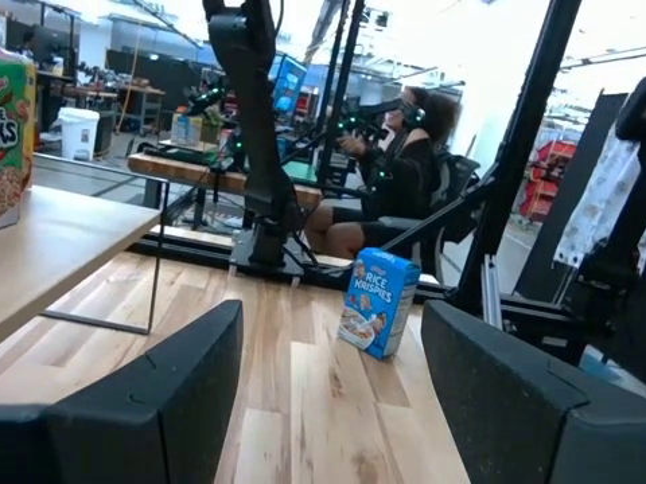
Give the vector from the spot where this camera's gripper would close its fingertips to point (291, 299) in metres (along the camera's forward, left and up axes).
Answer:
(0.572, 0.054, -0.070)

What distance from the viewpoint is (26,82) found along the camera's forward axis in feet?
0.994

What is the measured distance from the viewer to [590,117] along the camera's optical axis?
3.581 metres

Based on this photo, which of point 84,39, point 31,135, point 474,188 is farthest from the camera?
point 84,39

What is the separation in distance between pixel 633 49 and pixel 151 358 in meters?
4.881

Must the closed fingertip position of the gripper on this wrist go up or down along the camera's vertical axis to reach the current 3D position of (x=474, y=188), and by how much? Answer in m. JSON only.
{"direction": "up", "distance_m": 0.109}

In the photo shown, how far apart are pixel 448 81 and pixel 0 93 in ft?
16.073

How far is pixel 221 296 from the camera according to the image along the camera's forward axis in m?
0.635

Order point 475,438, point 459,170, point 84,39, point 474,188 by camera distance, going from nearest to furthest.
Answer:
1. point 475,438
2. point 474,188
3. point 459,170
4. point 84,39

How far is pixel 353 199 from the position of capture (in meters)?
2.261

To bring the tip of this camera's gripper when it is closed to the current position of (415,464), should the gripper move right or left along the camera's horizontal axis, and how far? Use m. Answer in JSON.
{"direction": "right", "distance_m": 0.078}

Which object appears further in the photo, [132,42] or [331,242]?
[132,42]

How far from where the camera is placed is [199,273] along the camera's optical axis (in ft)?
2.280

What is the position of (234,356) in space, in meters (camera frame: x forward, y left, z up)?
(0.094, 0.019, -0.025)

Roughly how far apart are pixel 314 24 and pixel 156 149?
3342mm

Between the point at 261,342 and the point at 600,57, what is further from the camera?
the point at 600,57

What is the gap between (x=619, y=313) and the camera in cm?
82.4

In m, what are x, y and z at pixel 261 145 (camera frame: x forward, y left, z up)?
(0.640, 0.091, 0.142)

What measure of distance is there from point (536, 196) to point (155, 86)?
4.312 metres

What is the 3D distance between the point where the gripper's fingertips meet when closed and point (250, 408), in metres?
0.341

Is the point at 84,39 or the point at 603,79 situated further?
the point at 84,39

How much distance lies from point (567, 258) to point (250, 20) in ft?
11.428

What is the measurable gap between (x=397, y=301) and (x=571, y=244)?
11.108 feet

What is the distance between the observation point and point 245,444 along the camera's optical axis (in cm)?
36.5

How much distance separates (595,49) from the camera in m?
4.010

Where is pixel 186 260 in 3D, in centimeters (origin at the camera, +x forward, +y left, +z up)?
(73.4, 23.4, -3.1)

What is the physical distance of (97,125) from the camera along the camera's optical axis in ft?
15.761
